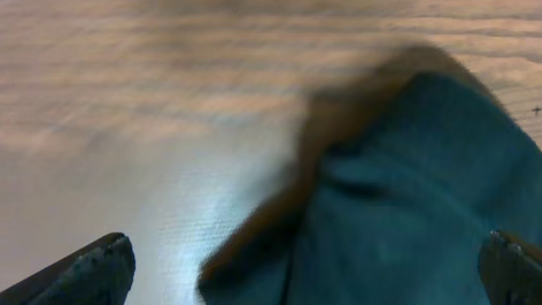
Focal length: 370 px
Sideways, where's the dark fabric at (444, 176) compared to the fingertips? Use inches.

Right by 2.8 inches

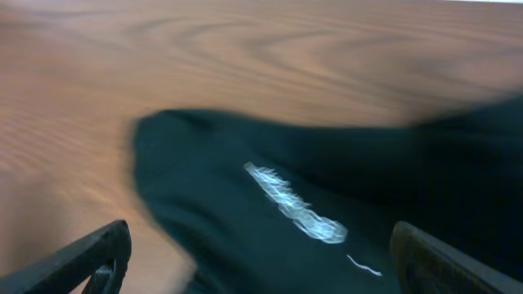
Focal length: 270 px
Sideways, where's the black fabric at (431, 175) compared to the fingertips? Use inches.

Right by 6.3 inches

